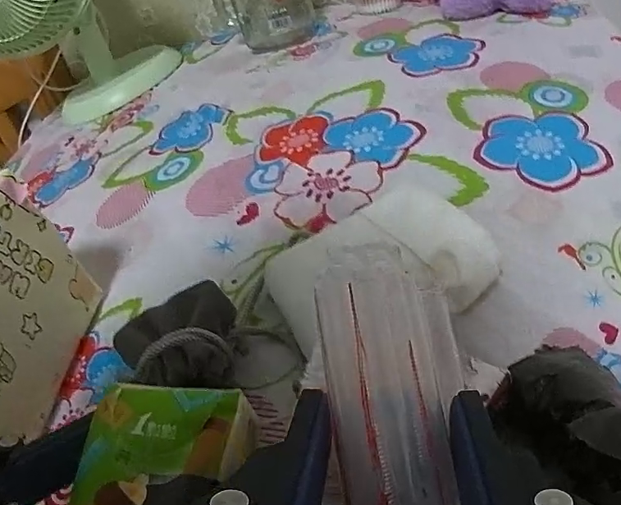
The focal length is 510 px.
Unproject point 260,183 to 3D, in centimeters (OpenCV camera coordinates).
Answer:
(-3.2, -4.4, 32.1)

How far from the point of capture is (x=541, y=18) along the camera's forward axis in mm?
422

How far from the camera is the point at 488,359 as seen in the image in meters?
0.182

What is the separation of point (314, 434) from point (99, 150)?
442 millimetres

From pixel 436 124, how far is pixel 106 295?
0.233 m

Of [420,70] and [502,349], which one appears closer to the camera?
[502,349]

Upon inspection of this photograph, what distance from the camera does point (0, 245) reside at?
20.9 centimetres

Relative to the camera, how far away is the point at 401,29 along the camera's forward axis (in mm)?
469

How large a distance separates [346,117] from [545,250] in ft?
0.621

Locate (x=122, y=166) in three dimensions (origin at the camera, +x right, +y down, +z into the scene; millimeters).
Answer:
(-164, -74, 412)

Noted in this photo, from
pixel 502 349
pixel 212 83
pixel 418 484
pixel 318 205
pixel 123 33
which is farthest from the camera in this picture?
pixel 123 33

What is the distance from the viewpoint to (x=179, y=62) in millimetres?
593

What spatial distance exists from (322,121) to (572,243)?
0.206 meters

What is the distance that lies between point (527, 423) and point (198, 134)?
1.142ft

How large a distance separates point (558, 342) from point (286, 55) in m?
0.414

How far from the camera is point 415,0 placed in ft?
1.770

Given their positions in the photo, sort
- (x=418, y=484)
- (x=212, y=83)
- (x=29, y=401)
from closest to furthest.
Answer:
(x=418, y=484), (x=29, y=401), (x=212, y=83)

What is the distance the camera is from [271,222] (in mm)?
287

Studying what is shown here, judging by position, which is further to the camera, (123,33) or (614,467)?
(123,33)

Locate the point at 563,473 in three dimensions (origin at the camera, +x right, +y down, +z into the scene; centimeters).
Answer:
(7.0, 6.3, 12.1)

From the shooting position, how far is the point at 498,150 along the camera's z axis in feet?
0.907

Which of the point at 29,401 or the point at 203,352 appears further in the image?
the point at 29,401

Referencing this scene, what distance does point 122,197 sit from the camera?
0.370 m
